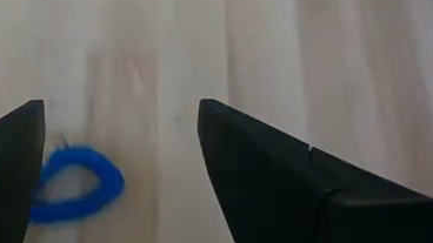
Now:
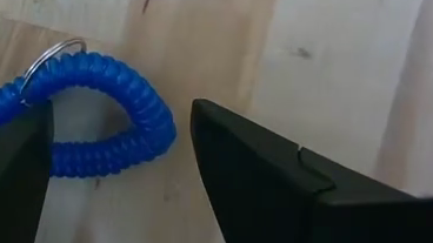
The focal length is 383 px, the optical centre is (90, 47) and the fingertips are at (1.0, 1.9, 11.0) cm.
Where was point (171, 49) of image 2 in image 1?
[111, 129]
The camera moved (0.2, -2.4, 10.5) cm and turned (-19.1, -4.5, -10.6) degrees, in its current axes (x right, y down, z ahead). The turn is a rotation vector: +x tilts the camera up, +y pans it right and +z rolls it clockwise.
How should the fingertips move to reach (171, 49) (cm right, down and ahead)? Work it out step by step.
Same point in image 1: (111, 129)
Lens distortion: small
Without the rotation = (111, 129) rotated by (19.1, 4.5, 10.6) degrees = (137, 6)
Disparity in y = 6 - 49 = -43 px
Pixels from centre = 6 - 47 = -41 px
Depth = (focal length * move down - pixels from centre * move ahead) / disparity = (383 * (-2.4) - (-41) * 10.5) / (-43) = (-919.2 - (-430.5)) / (-43) = -488.7 / (-43) = 11.4 cm
Right of the camera = (x - centre x) * depth / focal length = (171 - 90) * 11.4 / 383 = 2.4 cm
Down from the camera = (y - centre y) * depth / focal length = (49 - 47) * 11.4 / 383 = 0.1 cm
From the fingertips = (right, down, depth) - fingertips = (2.4, 0.1, 11.4) - (1.0, 1.9, 11.0) = (1.4, -1.8, 0.4) cm
Between the fingers? maybe
